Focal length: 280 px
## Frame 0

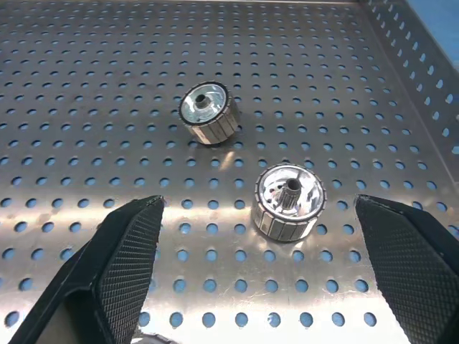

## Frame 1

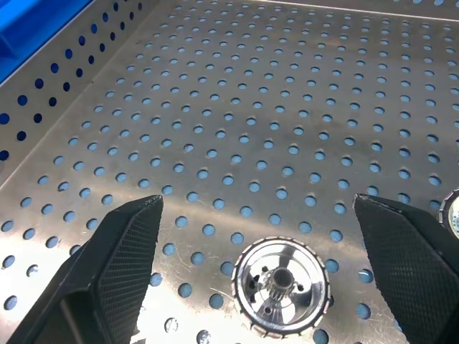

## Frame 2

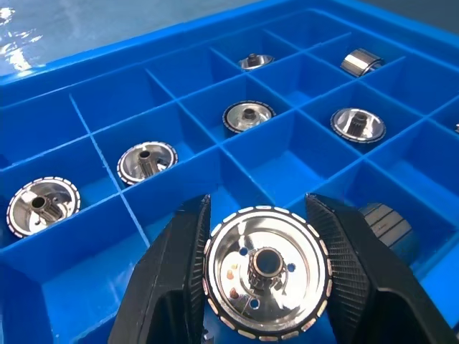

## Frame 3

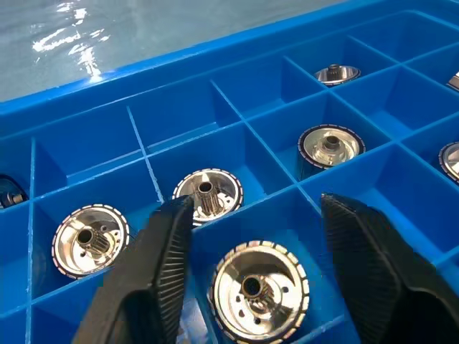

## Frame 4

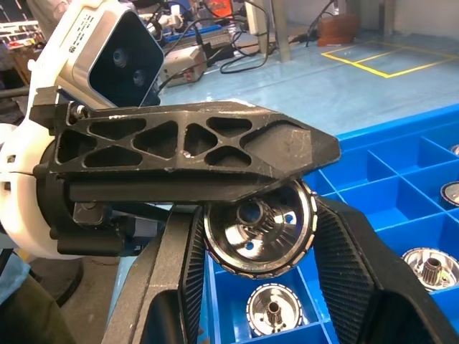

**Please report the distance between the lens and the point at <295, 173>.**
77 millimeters

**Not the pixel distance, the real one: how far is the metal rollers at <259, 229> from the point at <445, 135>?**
290 millimeters

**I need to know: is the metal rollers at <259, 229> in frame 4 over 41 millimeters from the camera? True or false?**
true

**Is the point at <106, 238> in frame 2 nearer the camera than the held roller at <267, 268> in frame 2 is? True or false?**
false

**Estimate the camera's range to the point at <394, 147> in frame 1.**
235 millimeters

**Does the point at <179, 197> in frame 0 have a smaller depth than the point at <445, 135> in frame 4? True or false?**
true

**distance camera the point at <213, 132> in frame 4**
76 millimeters

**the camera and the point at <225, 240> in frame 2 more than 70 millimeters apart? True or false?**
true

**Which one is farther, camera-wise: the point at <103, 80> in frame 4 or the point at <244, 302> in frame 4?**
the point at <244, 302> in frame 4

